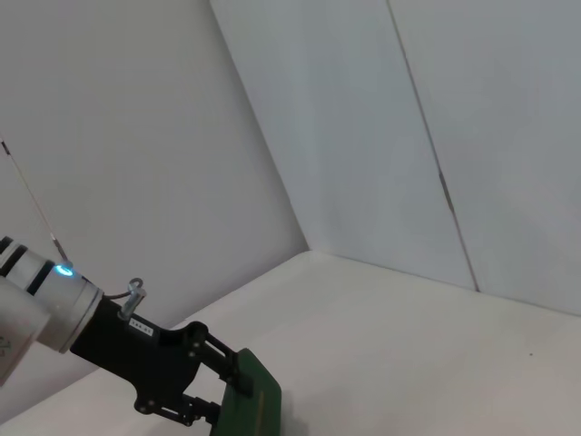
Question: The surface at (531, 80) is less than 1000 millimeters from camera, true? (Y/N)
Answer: Y

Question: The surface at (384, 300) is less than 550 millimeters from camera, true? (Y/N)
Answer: N

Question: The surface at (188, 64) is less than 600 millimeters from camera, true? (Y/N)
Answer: N

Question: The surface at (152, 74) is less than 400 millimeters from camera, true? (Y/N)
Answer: N

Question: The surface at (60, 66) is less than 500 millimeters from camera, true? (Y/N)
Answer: N

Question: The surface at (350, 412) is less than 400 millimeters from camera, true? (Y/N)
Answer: N

